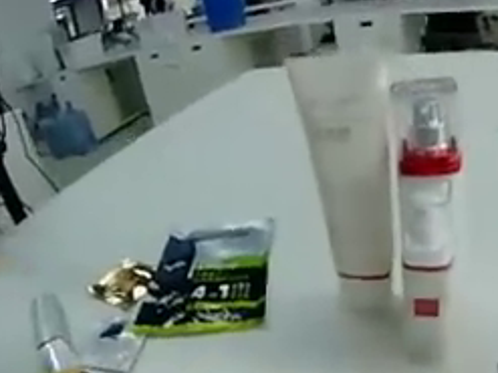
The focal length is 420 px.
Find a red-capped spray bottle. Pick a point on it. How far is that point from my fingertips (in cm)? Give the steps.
Where the fingertips would meet: pixel (329, 358), depth ≈ 12.8 cm
Red-capped spray bottle: pixel (430, 158), depth ≈ 22.7 cm
Ahead = object depth - fingertip depth = 22.7 - 12.8 = 9.9 cm
Right of the fingertips ≈ 6.4 cm
Down from the fingertips ≈ -7.0 cm
Total distance = √(ahead² + right² + down²) = √(9.9² + 6.4² + (-7.0)²) = 13.7 cm
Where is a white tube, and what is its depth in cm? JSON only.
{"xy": [341, 91], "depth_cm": 24.0}
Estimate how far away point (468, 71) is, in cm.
84.5
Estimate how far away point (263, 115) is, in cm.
79.6
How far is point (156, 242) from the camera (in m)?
0.453
